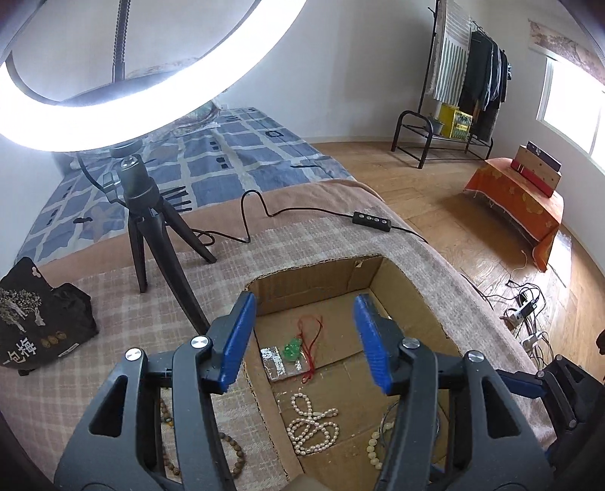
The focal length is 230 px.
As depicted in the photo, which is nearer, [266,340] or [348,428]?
[348,428]

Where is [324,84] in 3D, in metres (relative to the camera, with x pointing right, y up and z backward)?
(0.154, 1.080, -1.377)

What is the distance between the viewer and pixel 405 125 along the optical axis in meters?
1.539

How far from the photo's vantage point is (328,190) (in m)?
0.480

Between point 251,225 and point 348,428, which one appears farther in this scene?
point 251,225

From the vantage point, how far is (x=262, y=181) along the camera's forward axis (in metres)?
0.521

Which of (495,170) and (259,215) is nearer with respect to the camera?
(259,215)

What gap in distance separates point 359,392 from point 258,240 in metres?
0.254

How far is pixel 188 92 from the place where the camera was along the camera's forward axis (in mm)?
117

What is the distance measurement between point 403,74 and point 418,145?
2.306ft

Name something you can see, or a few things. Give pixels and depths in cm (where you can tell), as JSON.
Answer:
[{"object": "red cord", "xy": [305, 348]}, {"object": "black tripod", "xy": [151, 227], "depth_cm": 16.8}, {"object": "pearl necklace", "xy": [312, 429]}, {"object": "black bag", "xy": [38, 321]}]

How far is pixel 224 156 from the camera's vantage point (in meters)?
0.635

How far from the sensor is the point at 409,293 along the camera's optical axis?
0.229 metres

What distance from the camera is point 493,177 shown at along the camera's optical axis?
1.064 meters

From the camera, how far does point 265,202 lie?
0.430 metres

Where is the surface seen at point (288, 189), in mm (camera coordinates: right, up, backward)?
(-29, 98, -469)

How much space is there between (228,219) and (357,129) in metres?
1.714

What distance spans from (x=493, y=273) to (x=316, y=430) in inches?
41.45
